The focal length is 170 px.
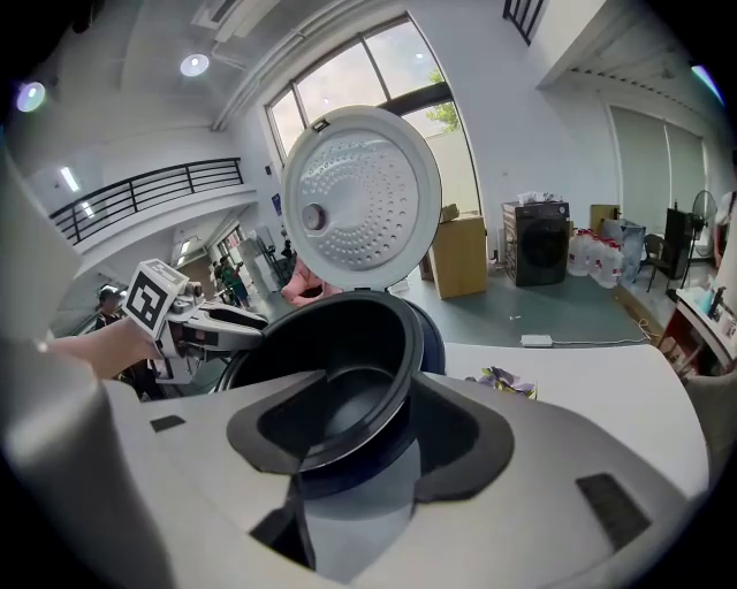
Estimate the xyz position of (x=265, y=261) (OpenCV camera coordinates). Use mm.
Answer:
(-2523, -623, 3827)

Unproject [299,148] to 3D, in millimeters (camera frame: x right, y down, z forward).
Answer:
(-111, -221, 223)

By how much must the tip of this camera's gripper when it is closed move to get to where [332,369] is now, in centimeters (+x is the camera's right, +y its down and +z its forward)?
(-3.8, 4.8, 9.1)

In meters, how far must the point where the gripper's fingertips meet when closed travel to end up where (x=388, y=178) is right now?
0.216

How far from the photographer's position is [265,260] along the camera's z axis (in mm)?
3830

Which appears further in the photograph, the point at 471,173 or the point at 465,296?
the point at 471,173

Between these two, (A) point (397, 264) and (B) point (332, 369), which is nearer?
(B) point (332, 369)

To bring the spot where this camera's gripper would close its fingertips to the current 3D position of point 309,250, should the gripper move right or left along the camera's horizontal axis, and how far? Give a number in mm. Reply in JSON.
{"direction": "left", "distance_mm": 103}

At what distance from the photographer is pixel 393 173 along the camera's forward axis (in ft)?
0.638

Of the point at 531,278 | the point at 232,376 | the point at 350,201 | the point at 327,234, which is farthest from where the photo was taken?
the point at 531,278

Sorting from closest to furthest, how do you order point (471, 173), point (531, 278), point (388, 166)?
point (388, 166) → point (531, 278) → point (471, 173)

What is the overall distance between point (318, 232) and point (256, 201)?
4686 mm

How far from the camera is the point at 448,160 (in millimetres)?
2116

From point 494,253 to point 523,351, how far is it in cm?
256.4

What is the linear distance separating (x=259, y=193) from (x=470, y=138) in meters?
4.304

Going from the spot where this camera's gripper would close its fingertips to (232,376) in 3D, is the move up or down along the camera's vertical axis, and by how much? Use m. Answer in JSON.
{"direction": "down", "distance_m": 0.040}

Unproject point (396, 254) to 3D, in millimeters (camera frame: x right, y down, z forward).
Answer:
(38, -45, 238)

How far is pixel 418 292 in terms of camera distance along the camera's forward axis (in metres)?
2.115

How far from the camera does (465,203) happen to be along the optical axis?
91.15 inches

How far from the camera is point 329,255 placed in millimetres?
292

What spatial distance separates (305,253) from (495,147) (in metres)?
2.788

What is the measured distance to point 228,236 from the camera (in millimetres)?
4817

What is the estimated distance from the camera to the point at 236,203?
123.25 inches

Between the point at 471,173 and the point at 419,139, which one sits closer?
the point at 419,139

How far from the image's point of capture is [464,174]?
6.920 ft

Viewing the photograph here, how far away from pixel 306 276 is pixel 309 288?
0.528 ft

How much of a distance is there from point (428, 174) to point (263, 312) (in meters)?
3.922
